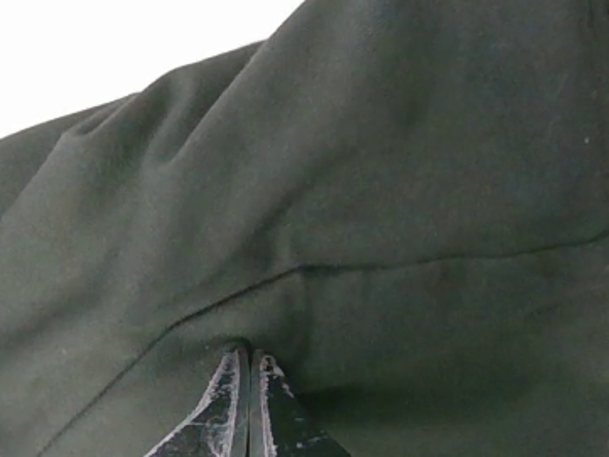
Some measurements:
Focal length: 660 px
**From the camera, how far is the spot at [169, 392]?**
Close to 5.9 inches.

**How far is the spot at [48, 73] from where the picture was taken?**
About 5.9 inches.

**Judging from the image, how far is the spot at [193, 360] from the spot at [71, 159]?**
Just about 2.1 inches.

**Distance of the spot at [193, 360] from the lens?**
The camera is 5.8 inches from the spot at [193, 360].

